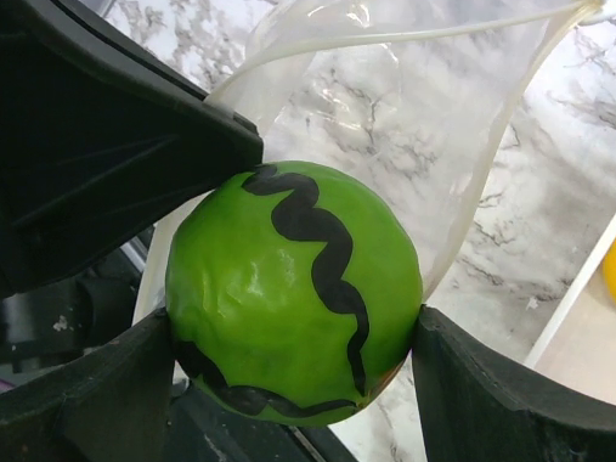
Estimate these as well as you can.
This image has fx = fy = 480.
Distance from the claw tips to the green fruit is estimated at 3.8 centimetres.
